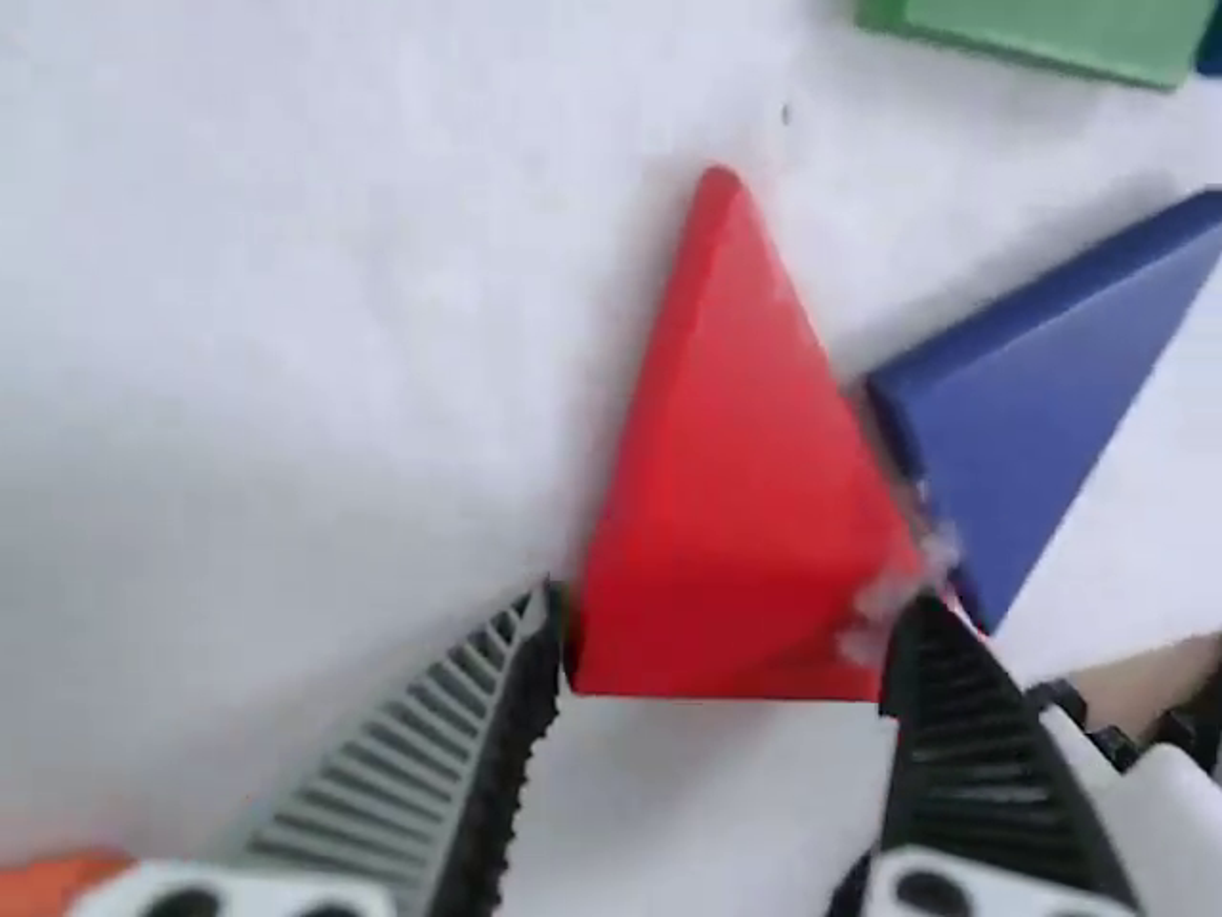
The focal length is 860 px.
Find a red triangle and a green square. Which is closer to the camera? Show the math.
Red triangle: pixel (749, 520), depth ≈ 11.2 cm
Green square: pixel (1138, 42), depth ≈ 9.1 cm
Depths: 9.1 < 11.2
Closer to the camera: green square
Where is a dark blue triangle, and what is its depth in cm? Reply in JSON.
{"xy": [999, 415], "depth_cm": 11.0}
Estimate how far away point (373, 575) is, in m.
0.11
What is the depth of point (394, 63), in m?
0.09
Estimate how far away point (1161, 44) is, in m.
0.09
